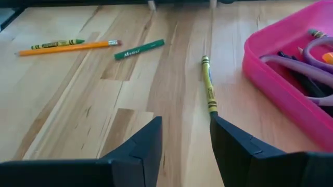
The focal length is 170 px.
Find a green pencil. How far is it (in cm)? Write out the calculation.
Position in the image: (139, 49)
Opposite edges: (114, 57), (164, 41)
Span in the image = √((164 - 114)² + (57 - 41)²) = 52 px
Physical span ≈ 7.6 cm
Depth = focal length · physical span / span in the image = 170 · 7.6 / 52 = 24.8 cm
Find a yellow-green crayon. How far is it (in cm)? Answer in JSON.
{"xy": [209, 91], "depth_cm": 19.1}
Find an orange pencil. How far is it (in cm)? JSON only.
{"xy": [67, 48], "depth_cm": 27.2}
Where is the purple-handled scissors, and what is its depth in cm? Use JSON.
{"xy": [307, 61], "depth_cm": 17.8}
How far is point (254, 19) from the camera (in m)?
0.25
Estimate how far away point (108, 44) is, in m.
0.26
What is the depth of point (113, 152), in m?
0.06
